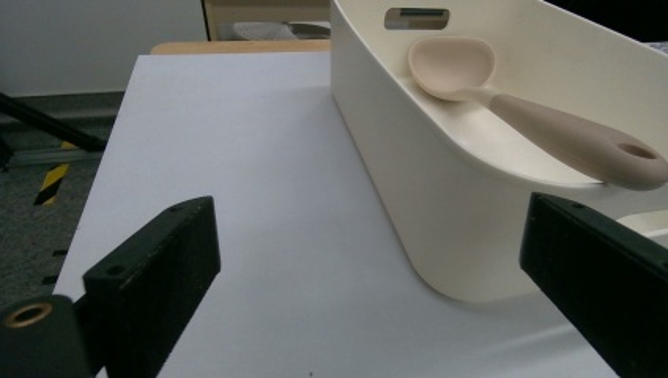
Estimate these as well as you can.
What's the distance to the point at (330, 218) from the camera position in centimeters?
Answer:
22.2 cm or so.
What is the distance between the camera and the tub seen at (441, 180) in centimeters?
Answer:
The depth is 14.6 cm.
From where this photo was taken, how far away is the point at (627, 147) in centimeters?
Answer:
The camera is 11.5 cm from the point at (627, 147).
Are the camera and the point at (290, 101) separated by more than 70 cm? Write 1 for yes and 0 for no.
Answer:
0
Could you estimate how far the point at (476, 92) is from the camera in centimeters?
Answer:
Maybe 30.9 cm.
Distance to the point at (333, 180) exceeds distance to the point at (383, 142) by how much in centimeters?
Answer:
The point at (333, 180) is 4.8 cm farther back.
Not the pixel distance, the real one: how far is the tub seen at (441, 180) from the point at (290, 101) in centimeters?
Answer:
It comes to 21.6 cm.
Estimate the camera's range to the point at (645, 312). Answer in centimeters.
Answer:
Approximately 6.4 cm.
